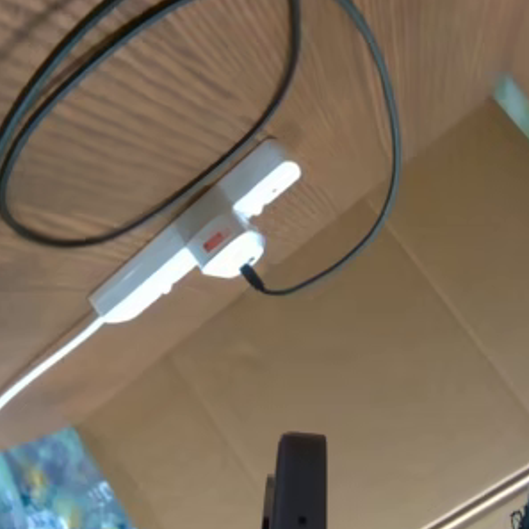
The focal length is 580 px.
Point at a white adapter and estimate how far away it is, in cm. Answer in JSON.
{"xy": [211, 241], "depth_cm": 44.1}
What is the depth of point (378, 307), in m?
0.804
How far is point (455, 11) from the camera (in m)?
0.451
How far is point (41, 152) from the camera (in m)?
0.283
